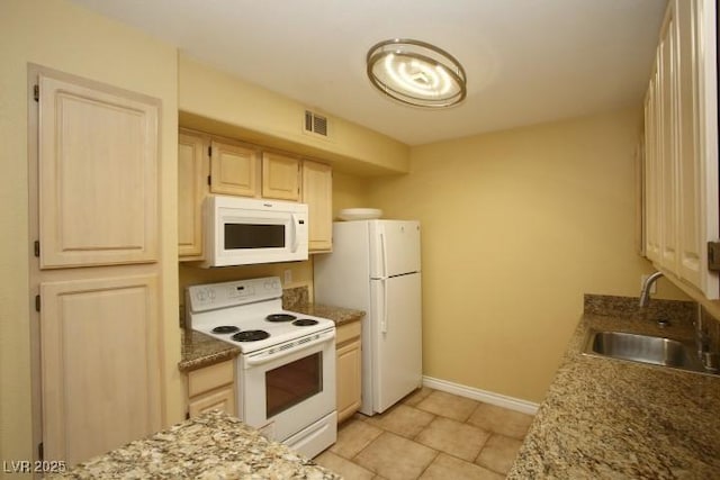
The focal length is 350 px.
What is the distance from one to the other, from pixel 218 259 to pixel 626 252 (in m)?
2.80

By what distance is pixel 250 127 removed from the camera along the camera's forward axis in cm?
211

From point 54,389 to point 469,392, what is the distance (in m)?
3.00

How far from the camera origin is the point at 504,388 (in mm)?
3061

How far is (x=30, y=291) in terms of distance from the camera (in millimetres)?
1303

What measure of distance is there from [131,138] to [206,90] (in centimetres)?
53

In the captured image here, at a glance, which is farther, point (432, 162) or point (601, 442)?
point (432, 162)

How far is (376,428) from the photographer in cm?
273

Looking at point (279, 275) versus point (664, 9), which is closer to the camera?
point (664, 9)

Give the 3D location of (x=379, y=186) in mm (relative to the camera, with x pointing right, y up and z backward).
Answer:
(215, 589, -3832)

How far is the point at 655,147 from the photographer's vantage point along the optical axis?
1380 millimetres

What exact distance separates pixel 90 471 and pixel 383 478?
186 cm

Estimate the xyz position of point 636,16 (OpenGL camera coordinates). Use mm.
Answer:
(1150, 932, -1463)

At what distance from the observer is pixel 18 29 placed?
1272mm

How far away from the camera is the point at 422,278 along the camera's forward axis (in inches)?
139

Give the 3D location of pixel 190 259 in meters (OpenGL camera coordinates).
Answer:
(-1.03, -0.12, -2.14)

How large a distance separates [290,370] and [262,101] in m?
1.69

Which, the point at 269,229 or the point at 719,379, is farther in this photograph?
the point at 269,229

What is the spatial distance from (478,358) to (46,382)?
2.98m

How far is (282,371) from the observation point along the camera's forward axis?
7.09 ft

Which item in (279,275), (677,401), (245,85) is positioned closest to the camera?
(677,401)

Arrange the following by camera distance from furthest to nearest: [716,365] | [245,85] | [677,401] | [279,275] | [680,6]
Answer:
1. [279,275]
2. [245,85]
3. [716,365]
4. [677,401]
5. [680,6]

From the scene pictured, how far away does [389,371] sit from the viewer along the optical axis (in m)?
2.98
